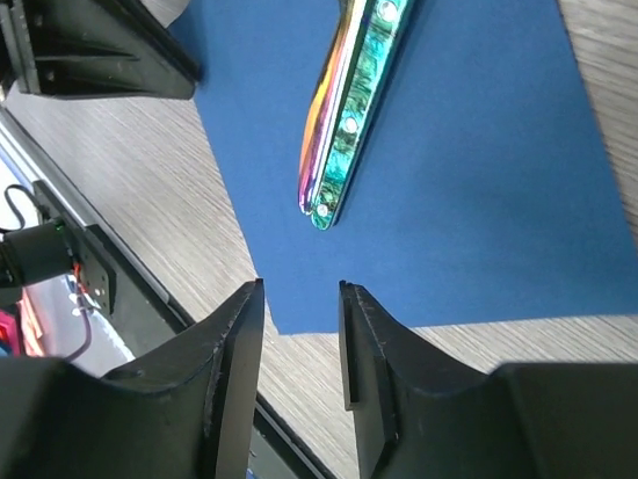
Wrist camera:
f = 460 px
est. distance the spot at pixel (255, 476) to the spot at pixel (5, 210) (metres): 0.668
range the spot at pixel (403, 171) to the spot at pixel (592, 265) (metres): 0.078
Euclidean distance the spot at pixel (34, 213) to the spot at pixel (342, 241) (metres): 0.588
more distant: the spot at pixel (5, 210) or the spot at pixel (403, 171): spot at pixel (5, 210)
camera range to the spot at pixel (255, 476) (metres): 0.380
